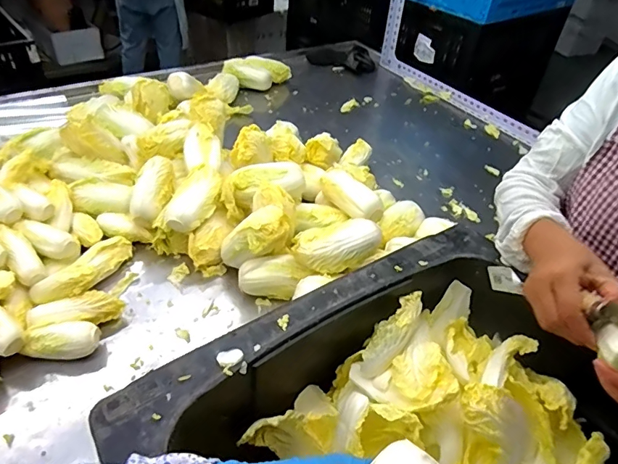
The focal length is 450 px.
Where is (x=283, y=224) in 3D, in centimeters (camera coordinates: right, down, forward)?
(-4.0, -1.2, 70.8)

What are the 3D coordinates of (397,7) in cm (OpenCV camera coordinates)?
(29.0, -73.2, 146.2)

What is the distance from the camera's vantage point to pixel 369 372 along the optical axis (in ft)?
1.911

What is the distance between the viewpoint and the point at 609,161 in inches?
23.30

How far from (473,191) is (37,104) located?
1.083 metres

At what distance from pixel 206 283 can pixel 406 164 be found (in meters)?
0.600

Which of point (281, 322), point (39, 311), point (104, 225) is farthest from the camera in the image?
point (104, 225)

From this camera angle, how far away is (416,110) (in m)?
1.341

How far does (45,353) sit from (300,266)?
38.1 cm

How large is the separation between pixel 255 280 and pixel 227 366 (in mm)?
252

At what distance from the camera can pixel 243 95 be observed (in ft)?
4.270

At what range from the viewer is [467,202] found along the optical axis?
1007mm

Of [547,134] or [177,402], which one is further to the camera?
[547,134]

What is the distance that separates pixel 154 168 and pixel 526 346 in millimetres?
653

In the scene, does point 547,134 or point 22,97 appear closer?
point 547,134

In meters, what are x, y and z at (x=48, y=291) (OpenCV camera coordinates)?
(-0.384, 0.087, 0.660)

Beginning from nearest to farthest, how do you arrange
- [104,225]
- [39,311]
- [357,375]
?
[357,375] < [39,311] < [104,225]

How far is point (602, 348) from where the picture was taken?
17.57 inches

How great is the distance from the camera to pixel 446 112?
134.7 cm

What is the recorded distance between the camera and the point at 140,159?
35.55 inches

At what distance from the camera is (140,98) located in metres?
1.011

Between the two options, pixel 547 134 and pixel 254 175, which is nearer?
pixel 547 134

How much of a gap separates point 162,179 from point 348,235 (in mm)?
351
